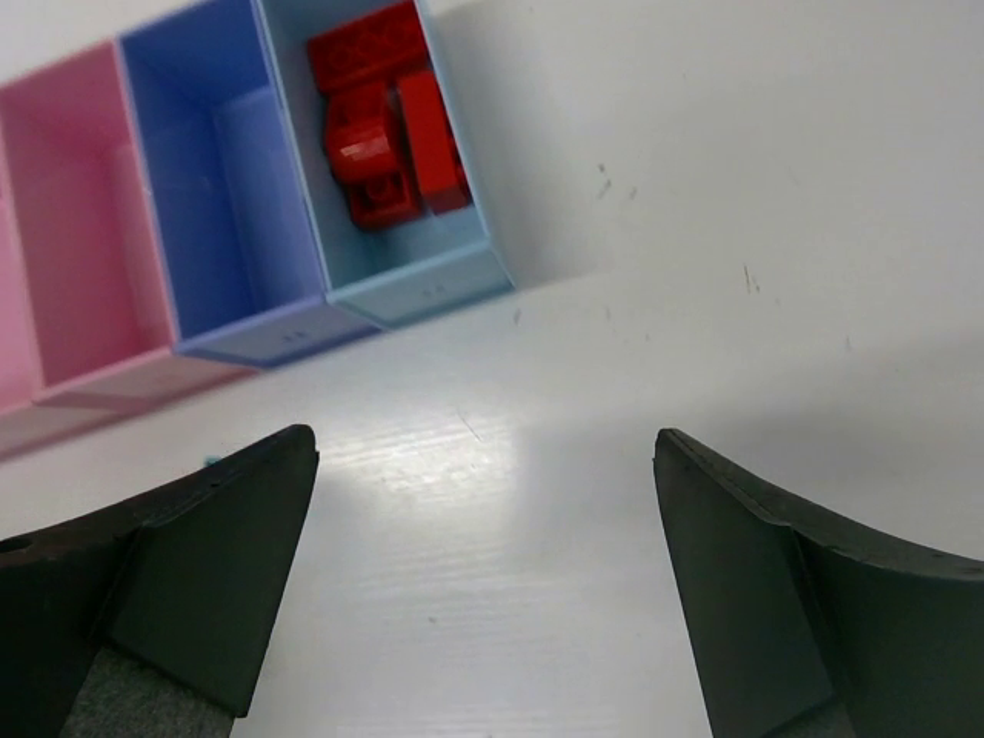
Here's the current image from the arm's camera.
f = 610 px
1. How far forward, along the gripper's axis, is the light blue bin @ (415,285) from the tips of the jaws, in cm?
11.6 cm.
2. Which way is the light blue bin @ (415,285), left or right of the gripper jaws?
Left.
